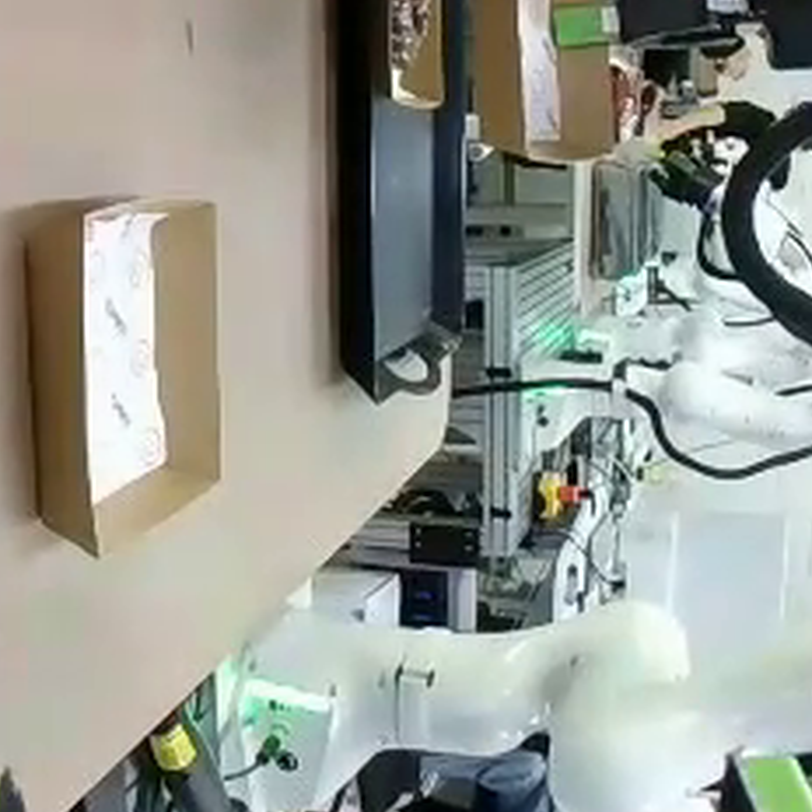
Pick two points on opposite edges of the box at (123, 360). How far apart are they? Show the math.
Real span ≈ 15.5 cm
Edge pixels: (120, 204), (127, 544)
Span in pixels = √((127 − 120)² + (544 − 204)²) = 340 px
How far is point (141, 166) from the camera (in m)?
0.598
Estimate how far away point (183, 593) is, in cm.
66.8
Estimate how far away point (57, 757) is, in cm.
54.1
